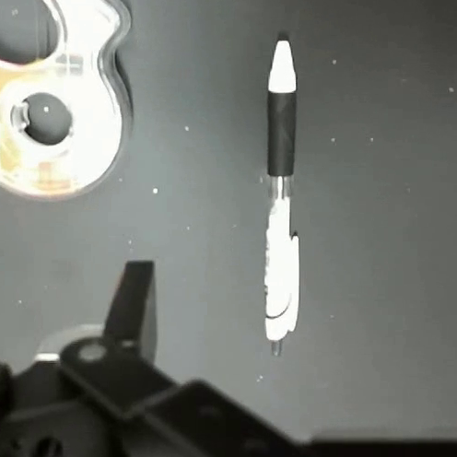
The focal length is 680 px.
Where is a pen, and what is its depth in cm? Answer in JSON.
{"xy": [282, 244], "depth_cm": 29.7}
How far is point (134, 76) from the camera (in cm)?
27.4
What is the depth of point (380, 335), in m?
0.313
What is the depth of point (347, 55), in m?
0.271
